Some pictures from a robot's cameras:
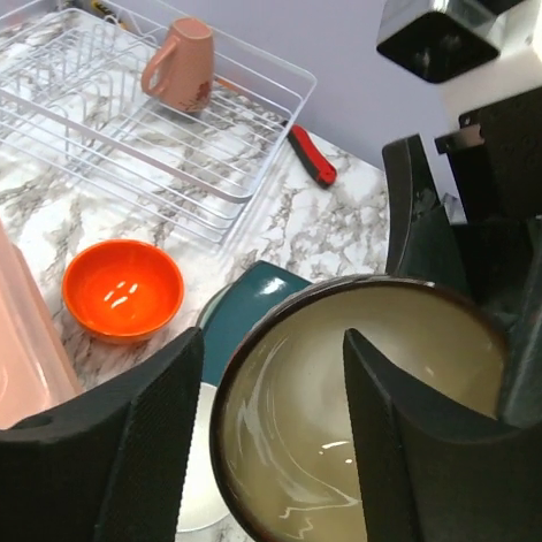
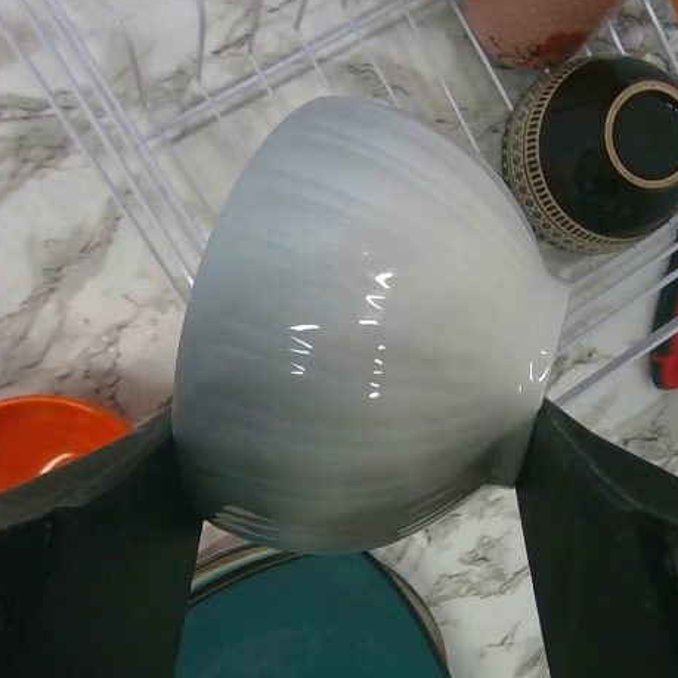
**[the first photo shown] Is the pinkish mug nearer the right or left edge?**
Left

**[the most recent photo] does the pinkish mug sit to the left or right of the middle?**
Right

